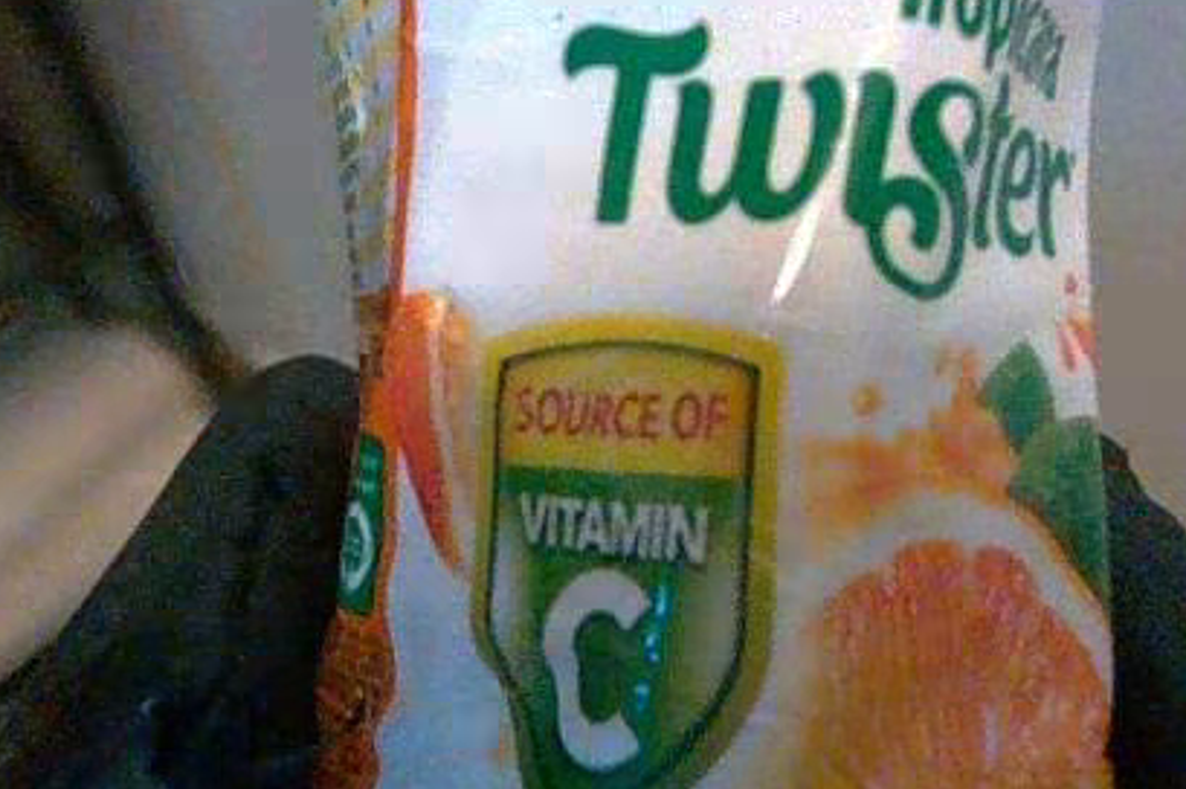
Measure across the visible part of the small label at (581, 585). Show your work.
Actual size: about 1.5 cm
Edges: (480, 580), (767, 596)
Size in pixels = sqrt((767 - 480)^2 + (596 - 580)^2) = 287 px
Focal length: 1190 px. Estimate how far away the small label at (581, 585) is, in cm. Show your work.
Distance from the camera = focal length * actual size / size in pixels = 1190 * 1.5 / 287 = 6.2 cm
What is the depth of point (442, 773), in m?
0.062
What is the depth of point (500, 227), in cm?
6.4
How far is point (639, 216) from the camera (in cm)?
6.2
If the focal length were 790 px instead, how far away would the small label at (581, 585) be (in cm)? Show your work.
Distance from the camera = focal length * actual size / size in pixels = 790 * 1.5 / 287 = 4.1 cm
